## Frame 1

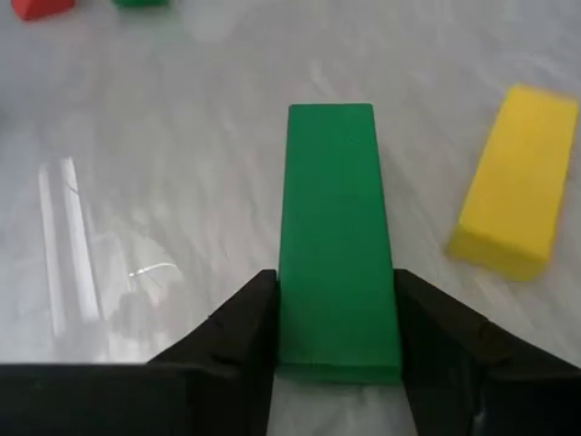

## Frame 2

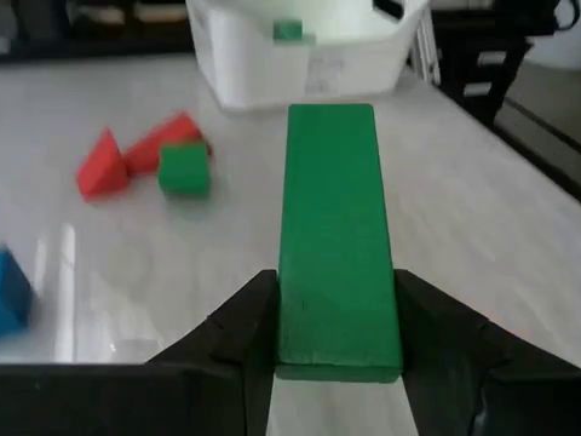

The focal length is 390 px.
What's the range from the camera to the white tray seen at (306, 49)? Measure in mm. 310 mm
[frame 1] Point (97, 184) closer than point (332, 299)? no
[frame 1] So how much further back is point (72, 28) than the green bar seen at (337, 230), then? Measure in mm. 100 mm
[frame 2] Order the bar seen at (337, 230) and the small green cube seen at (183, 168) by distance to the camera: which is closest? the bar
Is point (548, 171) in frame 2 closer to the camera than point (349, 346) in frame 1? no
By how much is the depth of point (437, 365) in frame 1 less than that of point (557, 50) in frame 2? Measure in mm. 2413 mm
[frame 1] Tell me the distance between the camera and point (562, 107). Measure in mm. 138 mm
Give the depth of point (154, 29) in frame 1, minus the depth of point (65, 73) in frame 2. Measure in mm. -169 mm
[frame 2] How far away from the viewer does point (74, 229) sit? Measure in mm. 227 mm
